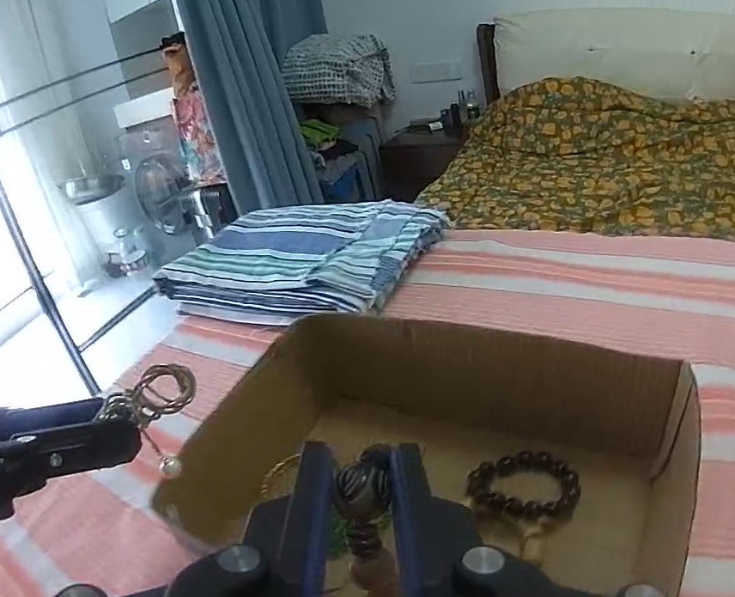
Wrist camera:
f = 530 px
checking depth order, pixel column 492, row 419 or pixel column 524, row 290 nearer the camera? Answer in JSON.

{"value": "pixel column 492, row 419"}

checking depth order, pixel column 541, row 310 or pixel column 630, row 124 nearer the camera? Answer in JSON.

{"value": "pixel column 541, row 310"}

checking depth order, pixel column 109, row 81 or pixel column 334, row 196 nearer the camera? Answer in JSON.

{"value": "pixel column 334, row 196"}

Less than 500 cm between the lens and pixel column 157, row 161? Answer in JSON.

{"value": true}

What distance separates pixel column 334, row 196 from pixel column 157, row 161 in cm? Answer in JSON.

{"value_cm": 97}

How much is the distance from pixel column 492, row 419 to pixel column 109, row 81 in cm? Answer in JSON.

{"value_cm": 300}

